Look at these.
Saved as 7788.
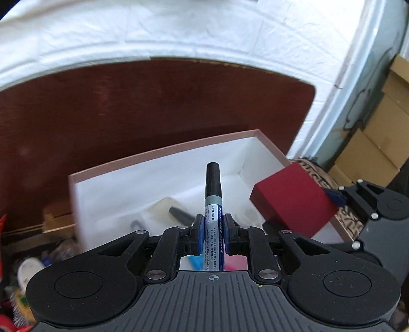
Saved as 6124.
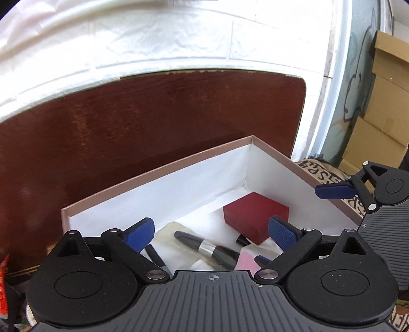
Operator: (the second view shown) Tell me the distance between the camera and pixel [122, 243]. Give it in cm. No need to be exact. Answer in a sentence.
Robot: The photo places pixel [122, 243] at a depth of 8 centimetres.
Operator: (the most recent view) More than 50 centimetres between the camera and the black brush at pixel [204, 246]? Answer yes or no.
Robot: No.
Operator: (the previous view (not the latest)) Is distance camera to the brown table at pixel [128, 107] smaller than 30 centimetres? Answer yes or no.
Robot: Yes.
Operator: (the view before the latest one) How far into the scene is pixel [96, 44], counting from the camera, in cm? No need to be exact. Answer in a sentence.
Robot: The distance from the camera to pixel [96, 44] is 14 centimetres.
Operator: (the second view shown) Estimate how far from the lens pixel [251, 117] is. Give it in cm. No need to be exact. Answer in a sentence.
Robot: Pixel [251, 117] sits 29 centimetres from the camera.
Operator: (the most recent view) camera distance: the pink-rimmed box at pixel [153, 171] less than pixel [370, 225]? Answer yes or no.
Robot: No.
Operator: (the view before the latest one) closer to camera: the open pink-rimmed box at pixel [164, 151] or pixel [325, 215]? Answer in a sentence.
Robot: In the comparison between the open pink-rimmed box at pixel [164, 151] and pixel [325, 215], the closer to the camera is pixel [325, 215].
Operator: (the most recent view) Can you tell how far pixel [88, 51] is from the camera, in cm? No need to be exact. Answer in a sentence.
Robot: The z-distance from the camera to pixel [88, 51] is 14 centimetres.
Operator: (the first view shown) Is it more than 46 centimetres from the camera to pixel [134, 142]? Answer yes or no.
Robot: No.
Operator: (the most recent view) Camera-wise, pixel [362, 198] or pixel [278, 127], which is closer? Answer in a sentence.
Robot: Comparing pixel [362, 198] and pixel [278, 127], the smaller distance from the camera belongs to pixel [362, 198].
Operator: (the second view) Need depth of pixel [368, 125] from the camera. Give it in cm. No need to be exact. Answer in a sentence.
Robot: In camera coordinates, pixel [368, 125] has a depth of 74 centimetres.
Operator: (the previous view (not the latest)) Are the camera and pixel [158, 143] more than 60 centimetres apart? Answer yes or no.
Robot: No.
